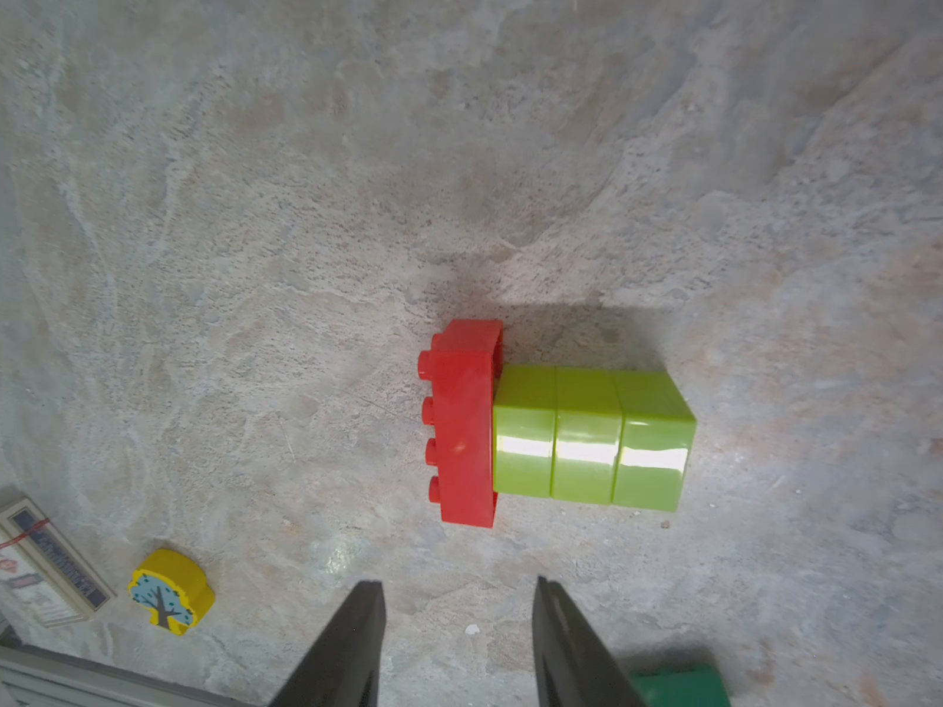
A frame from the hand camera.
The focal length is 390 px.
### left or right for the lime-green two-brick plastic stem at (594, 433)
right

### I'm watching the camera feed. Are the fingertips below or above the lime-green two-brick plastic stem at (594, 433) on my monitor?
below

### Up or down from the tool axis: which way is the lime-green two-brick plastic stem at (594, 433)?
up

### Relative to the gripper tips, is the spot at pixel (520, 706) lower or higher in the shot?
lower

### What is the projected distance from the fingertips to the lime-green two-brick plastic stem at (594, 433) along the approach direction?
0.032 metres

